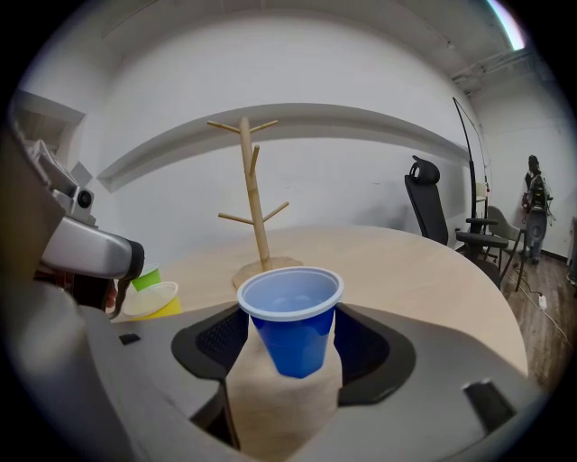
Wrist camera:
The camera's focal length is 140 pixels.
quick q: the tree at (253, 194) under 0.59 m from the cam? Reply YES or NO.
YES
Which is at less depth: the spot at pixel (223, 233) or the blue cup at (290, 316)?
The blue cup at (290, 316)
Tell me which of the spot at pixel (177, 269) and the spot at pixel (279, 350) is more distant from the lens.
The spot at pixel (177, 269)
Work out how far the spot at pixel (271, 338) is from the camera's viewpoint.
0.081 m
I need to know which is nearer the camera, the spot at pixel (240, 254) or the spot at pixel (303, 118).
The spot at pixel (240, 254)
Range to the spot at pixel (329, 157)?
0.846 m
Tell me how far it is between the spot at pixel (271, 338) and the blue cup at (290, 316).
0.035 m
